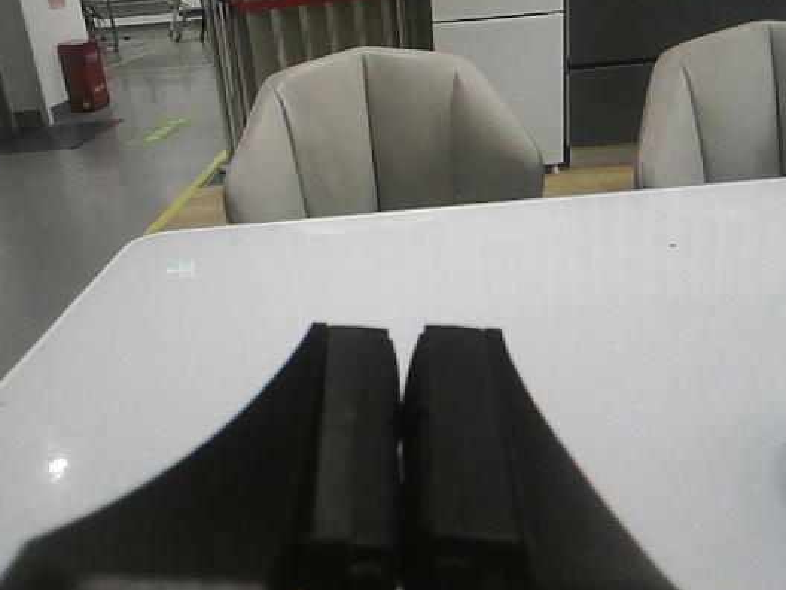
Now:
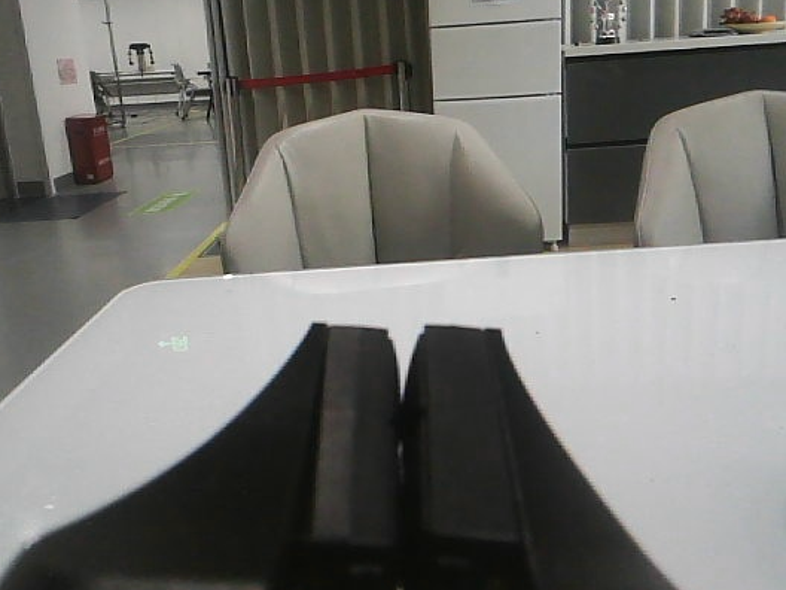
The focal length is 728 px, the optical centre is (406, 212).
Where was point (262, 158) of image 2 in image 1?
[260, 100]
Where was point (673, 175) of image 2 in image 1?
[676, 111]
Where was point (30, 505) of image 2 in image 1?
[54, 470]
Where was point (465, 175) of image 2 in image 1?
[465, 115]
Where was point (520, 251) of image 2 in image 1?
[520, 194]
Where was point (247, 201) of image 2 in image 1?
[247, 145]
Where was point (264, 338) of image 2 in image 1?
[270, 292]
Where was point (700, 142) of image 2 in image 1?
[703, 76]
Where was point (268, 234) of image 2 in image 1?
[269, 178]
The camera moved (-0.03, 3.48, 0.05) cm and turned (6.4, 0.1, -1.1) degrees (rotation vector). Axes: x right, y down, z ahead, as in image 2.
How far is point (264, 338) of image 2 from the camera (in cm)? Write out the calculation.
Same point in image 1: (270, 292)
Lens distortion: small
With the camera's turn undone = (270, 292) rotated by (-6.4, -0.1, 1.1) degrees = (264, 373)
Parallax in y = 373 − 338 = 35 px
Pixels from centre = 373 − 212 = 161 px
Depth = (focal length × move down − pixels from centre × move ahead) / parallax = (728 × 3.48 − 161 × 0.05) / 35 = (2533.44 − 8.05) / 35 = 2525.39 / 35 = 72.2 cm
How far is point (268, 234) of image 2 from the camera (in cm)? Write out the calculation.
Same point in image 1: (269, 178)
Lens distortion: small
With the camera's turn undone = (269, 178) rotated by (-6.4, -0.1, 1.1) degrees = (267, 257)
Parallax in y = 257 − 234 = 23 px
Pixels from centre = 257 − 212 = 45 px
Depth = (focal length × move down − pixels from centre × move ahead) / parallax = (728 × 3.48 − 45 × 0.05) / 23 = (2533.44 − 2.25) / 23 = 2531.19 / 23 = 110.1 cm
